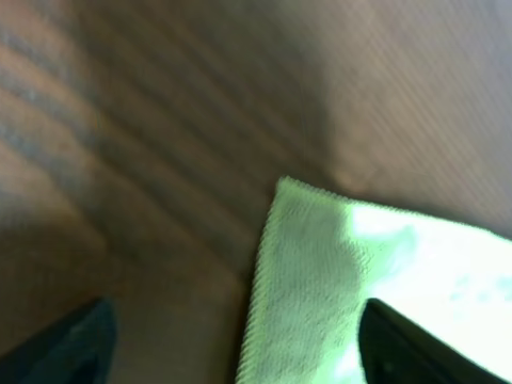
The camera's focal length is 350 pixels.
approach-axis distance from the gripper tips to the cloth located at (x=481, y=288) - 3.3 inches
L/R of the cloth w.r.t. gripper - right
